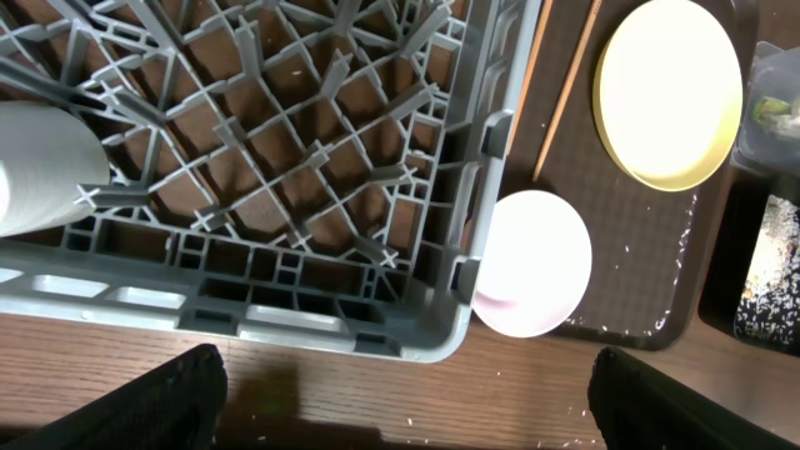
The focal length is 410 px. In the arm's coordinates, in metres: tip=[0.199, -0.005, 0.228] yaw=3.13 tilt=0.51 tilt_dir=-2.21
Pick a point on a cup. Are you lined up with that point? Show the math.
Cup: pixel (44, 169)
Where the gripper would land: (309, 255)
Offset right in the image ~ -0.139 m
Offset up in the image ~ 0.055 m
Image right, in the arm's axes = (cos(yaw), sin(yaw)) = (cos(3.13), sin(3.13)) = (-1.000, 0.012)
Image up, in the arm's axes = (-sin(yaw), cos(yaw)) = (-0.012, -1.000)
Move = offset right * image right + offset up * image up = -0.139 * (-1.000, 0.012) + 0.055 * (-0.012, -1.000) = (0.138, -0.057) m
Target = tip + move = (0.199, -0.005) + (0.138, -0.057) = (0.337, -0.062) m
Length of the move = sqrt(0.138**2 + (-0.057)**2) = 0.149 m
Lined up (within 0.02 m)? 0.149 >= 0.02, so no
